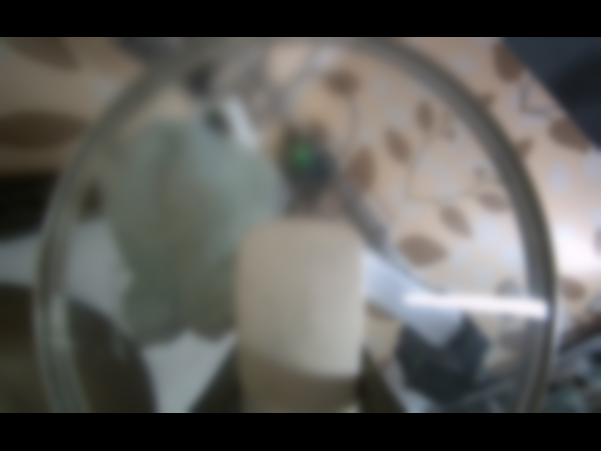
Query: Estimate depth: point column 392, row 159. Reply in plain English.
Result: Point column 392, row 159 sits 0.63 m from the camera.
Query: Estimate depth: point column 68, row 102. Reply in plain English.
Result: In camera coordinates, point column 68, row 102 has a depth of 0.34 m.
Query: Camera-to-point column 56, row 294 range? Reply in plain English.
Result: Looking through the camera, point column 56, row 294 is about 0.12 m away.
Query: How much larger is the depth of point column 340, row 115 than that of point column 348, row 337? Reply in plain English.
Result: In this image, point column 340, row 115 is behind point column 348, row 337 by roughly 0.59 m.
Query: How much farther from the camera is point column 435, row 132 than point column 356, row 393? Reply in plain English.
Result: Point column 435, row 132 is more remote from the camera than point column 356, row 393 by 0.53 m.
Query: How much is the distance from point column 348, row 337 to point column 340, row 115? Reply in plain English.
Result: Point column 348, row 337 and point column 340, row 115 are 0.70 m apart.
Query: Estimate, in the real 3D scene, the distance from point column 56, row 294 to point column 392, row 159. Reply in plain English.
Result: As the crow flies, point column 56, row 294 to point column 392, row 159 is 0.70 m.
